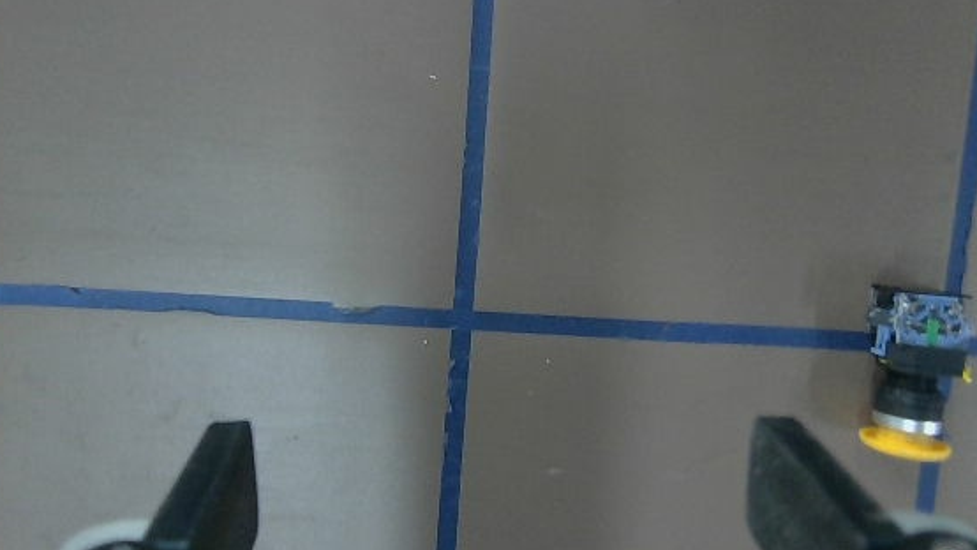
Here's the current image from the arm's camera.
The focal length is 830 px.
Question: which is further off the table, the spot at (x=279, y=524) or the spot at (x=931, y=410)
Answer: The spot at (x=931, y=410) is higher.

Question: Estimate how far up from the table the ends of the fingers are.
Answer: The tips are 24.1cm up.

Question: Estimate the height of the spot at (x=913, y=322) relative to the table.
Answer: It's 2.7cm up.

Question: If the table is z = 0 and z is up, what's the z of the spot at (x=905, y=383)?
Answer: It's 2.5cm up.

